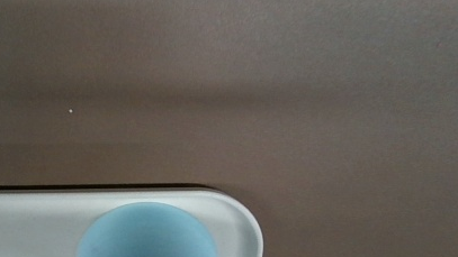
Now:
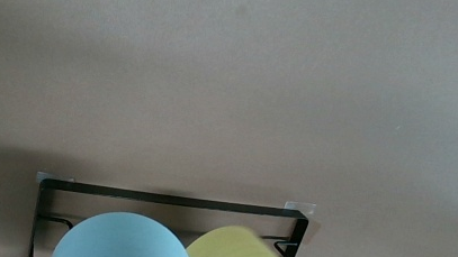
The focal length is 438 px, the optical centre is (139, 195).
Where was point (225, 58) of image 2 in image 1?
out of view
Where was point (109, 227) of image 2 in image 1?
moved
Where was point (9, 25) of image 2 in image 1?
out of view
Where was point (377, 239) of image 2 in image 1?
out of view
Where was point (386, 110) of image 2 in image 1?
out of view
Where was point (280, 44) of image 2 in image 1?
out of view
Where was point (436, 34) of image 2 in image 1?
out of view
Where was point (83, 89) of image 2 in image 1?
out of view
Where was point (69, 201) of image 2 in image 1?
out of view
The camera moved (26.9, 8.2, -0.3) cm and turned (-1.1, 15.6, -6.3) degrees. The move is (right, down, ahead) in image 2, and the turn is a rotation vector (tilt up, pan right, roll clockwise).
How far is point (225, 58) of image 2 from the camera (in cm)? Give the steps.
Match in image 1: out of view, so can't triangulate
Depth by eye ≈ 31.0 cm
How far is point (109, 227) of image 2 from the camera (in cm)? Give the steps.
Match in image 1: it moved, so can't triangulate
Depth by eye ≈ 19.4 cm
